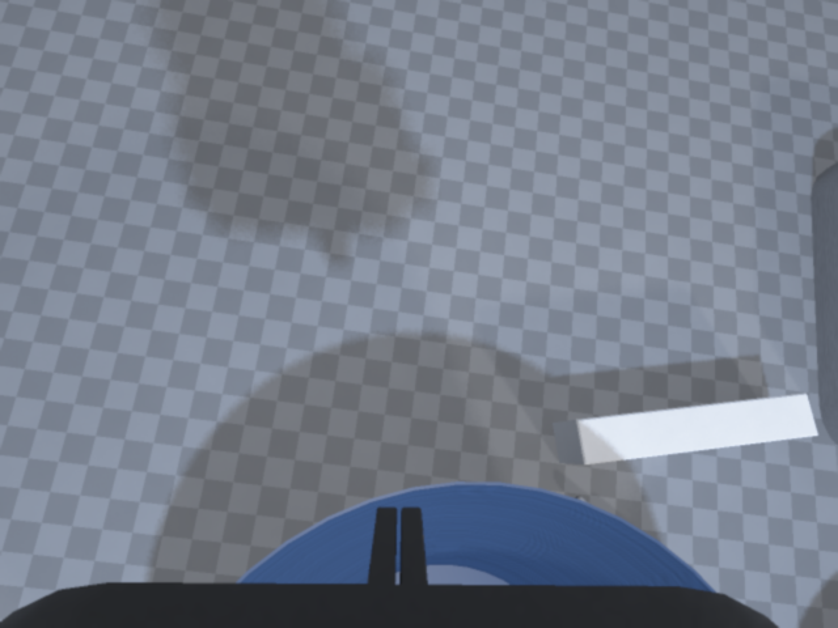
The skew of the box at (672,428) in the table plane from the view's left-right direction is 7°.
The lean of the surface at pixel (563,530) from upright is 24°.
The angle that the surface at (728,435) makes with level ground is 0°.
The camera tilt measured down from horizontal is 75°.
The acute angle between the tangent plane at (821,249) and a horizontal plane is 90°.
